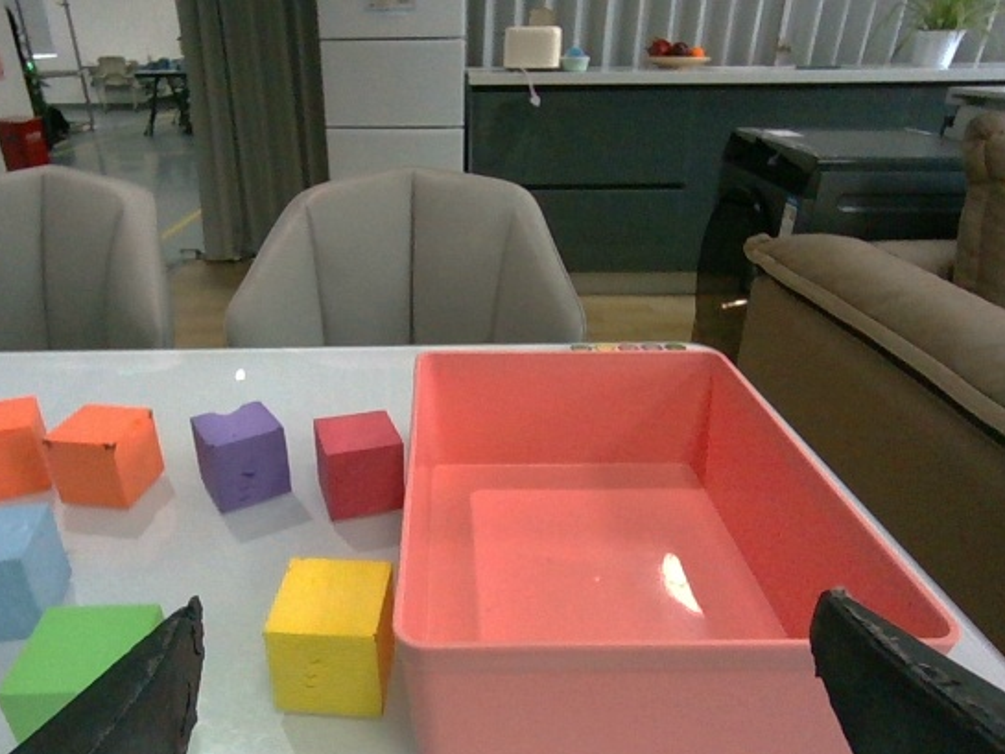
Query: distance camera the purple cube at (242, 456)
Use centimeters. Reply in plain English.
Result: Around 57 cm.
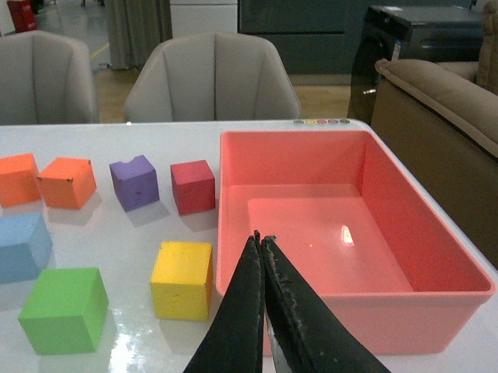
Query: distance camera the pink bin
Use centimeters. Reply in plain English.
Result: Around 54 cm.
